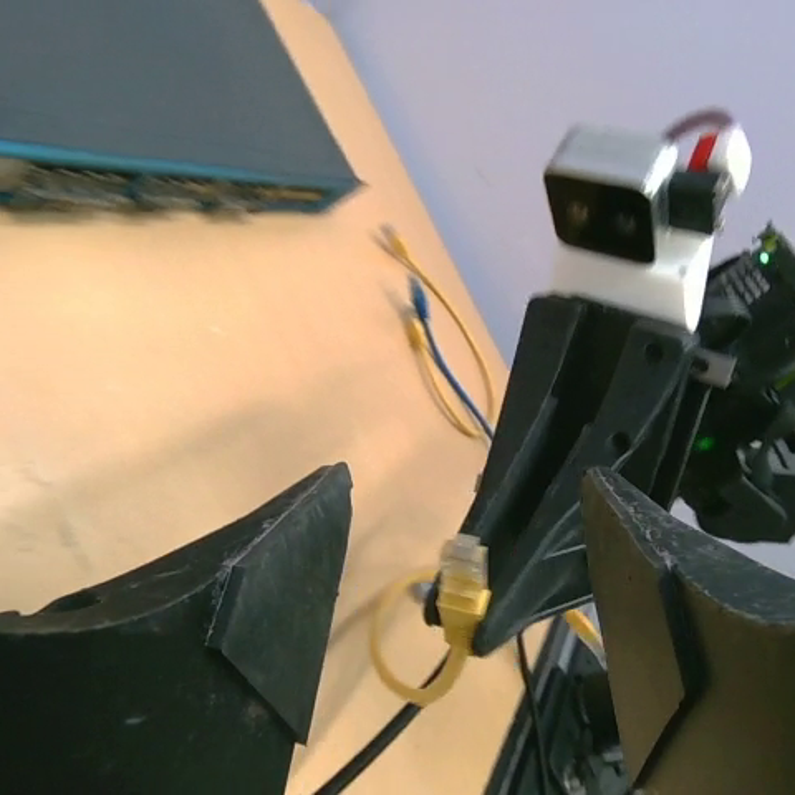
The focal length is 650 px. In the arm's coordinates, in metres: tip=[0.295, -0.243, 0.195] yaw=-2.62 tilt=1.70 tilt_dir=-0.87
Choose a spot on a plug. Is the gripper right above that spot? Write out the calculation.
Plug: at (462, 580)
Where the gripper would land: (15, 703)
Error right in the picture ≈ 0.042 m
Error up in the picture ≈ 0.011 m
Picture right, in the arm's axes = (cos(yaw), sin(yaw)) = (cos(-2.62), sin(-2.62)) = (-0.867, -0.498)
Picture up, in the arm's axes = (-sin(yaw), cos(yaw)) = (0.498, -0.867)
Move = error right × picture right + error up × picture up = 0.042 × (-0.867, -0.498) + 0.011 × (0.498, -0.867) = (-0.031, -0.030) m
Target = tip + move = (0.295, -0.243) + (-0.031, -0.030) = (0.264, -0.273) m
Distance to move = √((-0.031)² + (-0.030)²) = 0.043 m
Lined up (within 0.02 m)? 0.043 ≥ 0.02, so no
